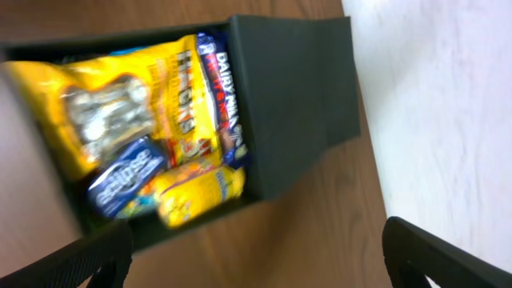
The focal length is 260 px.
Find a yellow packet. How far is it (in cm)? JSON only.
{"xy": [189, 198], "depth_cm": 25.8}
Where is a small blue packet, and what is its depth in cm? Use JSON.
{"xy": [114, 188], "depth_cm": 24.9}
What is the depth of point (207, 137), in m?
0.292
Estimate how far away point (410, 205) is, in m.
0.482
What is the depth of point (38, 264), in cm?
6.3
